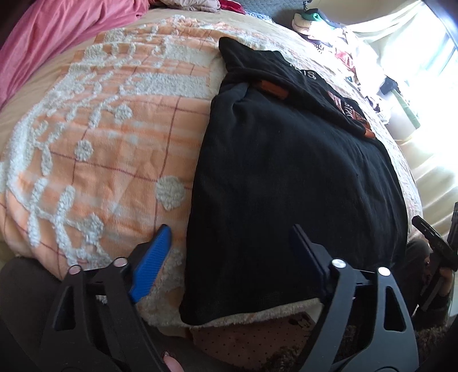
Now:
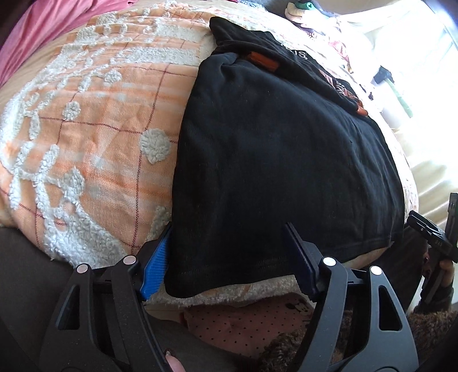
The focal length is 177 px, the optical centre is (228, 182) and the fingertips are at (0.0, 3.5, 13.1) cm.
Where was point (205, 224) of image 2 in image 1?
[217, 267]
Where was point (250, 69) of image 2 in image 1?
[260, 105]
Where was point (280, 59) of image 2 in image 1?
[290, 87]
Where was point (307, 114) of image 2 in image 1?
[316, 151]
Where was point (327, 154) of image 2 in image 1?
[333, 192]
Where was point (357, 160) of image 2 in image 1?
[362, 191]
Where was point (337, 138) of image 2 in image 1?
[344, 174]
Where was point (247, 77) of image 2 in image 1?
[258, 115]
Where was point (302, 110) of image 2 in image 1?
[310, 147]
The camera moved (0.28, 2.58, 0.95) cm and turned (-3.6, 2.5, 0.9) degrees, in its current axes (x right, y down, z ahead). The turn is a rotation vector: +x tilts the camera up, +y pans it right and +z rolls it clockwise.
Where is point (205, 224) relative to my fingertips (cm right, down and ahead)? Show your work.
Match in image 1: (217, 267)
Lens distortion: too large to triangulate
Depth by eye ≈ 10.1 cm
Right of the camera = (x - centre x) × depth / focal length = (205 - 228) × 10.1 / 177 = -1.3 cm
Down from the camera = (y - centre y) × depth / focal length = (224 - 182) × 10.1 / 177 = 2.4 cm
From the fingertips = (right, down, depth) - fingertips = (-1.3, 2.4, 10.1) - (0.0, 3.5, 13.1) = (-1.3, -1.1, -3.0) cm
Between the fingers? maybe
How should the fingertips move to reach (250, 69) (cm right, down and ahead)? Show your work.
Match in image 1: (260, 105)
Lens distortion: too large to triangulate
Depth by eye ≈ 14.4 cm
Right of the camera ≈ 2.1 cm
Down from the camera ≈ -10.8 cm
From the fingertips = (right, down, depth) - fingertips = (2.1, -10.8, 14.4) - (0.0, 3.5, 13.1) = (2.1, -14.3, 1.3) cm
Between the fingers? no
